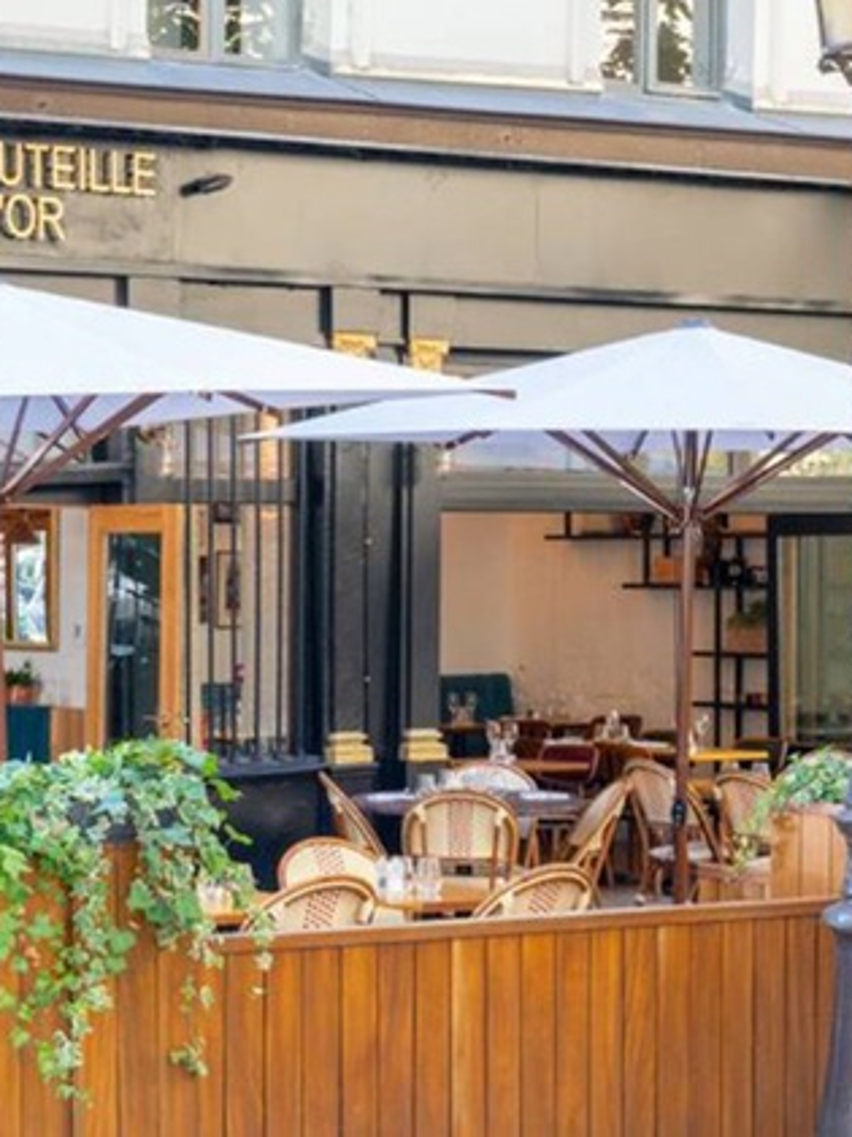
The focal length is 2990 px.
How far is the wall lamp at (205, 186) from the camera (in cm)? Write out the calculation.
Edge pixels: (177, 192), (233, 178)
Actual span ≈ 34.3 cm
Span in the image = √((233 − 177)² + (192 − 178)²) = 58 px
Distance = focal length × actual span / span in the image = 2990 × 34.3 / 58 = 1768.2 cm
